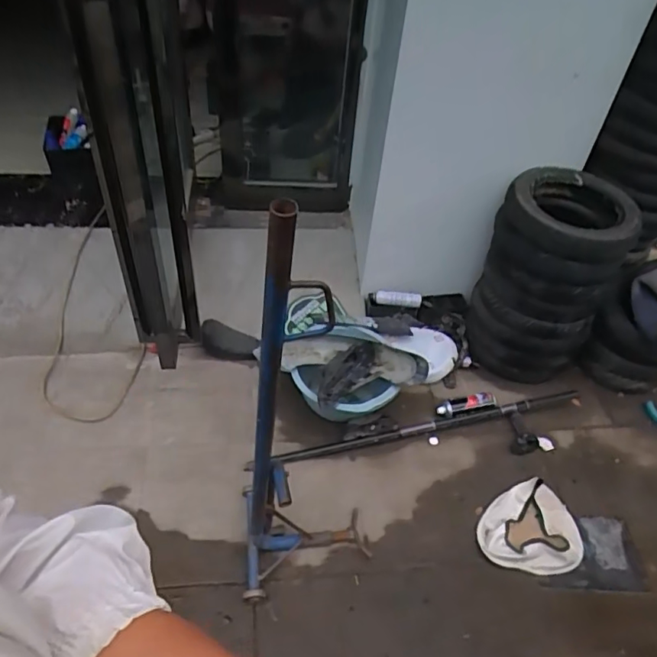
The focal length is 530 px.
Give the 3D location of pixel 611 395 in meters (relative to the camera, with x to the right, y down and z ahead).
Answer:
(1.025, 0.242, 1.923)

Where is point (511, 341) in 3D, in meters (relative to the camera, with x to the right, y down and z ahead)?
(0.641, 0.044, 1.859)

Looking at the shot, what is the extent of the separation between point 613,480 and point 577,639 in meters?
0.528

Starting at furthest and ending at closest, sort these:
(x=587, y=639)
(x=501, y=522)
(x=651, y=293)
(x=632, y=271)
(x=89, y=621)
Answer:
(x=632, y=271), (x=651, y=293), (x=501, y=522), (x=587, y=639), (x=89, y=621)

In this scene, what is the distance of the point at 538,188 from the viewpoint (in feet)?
5.953

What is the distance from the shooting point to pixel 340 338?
1726mm

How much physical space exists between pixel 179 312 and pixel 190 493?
0.567 m

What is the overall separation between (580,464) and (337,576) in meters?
0.867

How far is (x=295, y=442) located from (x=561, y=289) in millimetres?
939

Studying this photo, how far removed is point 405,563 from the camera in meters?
1.382

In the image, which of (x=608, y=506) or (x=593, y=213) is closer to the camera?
(x=608, y=506)

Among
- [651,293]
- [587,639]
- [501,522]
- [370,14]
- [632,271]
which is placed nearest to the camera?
[587,639]

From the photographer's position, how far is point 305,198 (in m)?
2.345

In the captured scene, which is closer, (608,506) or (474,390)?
(608,506)

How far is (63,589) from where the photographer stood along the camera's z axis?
26.6 cm

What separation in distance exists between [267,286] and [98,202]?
1.620 metres

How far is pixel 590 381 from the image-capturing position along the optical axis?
6.258 feet

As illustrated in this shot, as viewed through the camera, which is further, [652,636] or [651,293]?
[651,293]

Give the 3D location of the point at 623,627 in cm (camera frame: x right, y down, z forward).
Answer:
(74.2, 75.4, 133.9)

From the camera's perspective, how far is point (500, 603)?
1337 millimetres

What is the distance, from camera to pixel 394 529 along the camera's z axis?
145.3cm

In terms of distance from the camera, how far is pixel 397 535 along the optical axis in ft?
4.720

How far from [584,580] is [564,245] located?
909mm
